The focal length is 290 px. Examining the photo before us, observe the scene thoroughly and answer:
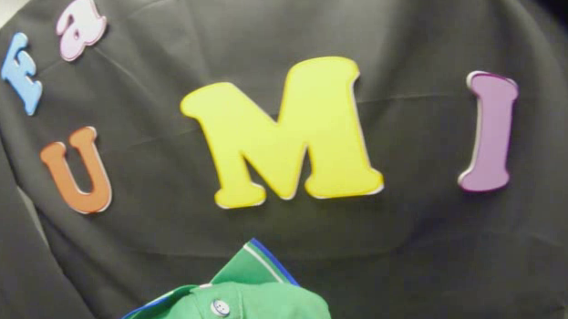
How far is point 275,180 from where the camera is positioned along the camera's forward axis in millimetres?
608

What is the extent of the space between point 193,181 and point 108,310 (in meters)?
0.848

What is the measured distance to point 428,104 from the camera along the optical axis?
50.0 centimetres

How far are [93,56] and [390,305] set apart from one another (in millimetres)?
1100

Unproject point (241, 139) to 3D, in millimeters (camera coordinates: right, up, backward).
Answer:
(-86, 47, -601)

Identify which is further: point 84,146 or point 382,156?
point 84,146

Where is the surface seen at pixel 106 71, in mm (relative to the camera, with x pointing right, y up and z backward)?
(-426, 294, -632)

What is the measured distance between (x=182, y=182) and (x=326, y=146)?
0.347 m

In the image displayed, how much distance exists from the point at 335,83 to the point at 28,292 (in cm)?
134.6

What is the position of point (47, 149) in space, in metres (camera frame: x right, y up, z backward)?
(-0.774, 0.091, -0.763)

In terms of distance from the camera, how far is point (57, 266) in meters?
0.874

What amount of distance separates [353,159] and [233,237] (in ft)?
1.157

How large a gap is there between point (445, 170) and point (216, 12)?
22.47 inches

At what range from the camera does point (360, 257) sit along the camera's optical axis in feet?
2.064

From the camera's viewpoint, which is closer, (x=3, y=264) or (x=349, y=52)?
(x=349, y=52)

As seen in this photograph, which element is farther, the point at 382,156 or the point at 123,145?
the point at 123,145

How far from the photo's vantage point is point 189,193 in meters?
0.669

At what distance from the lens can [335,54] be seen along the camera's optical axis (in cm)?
51.7

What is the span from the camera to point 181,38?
22.27 inches

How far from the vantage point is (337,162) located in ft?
1.864

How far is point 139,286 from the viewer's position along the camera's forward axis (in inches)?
32.14
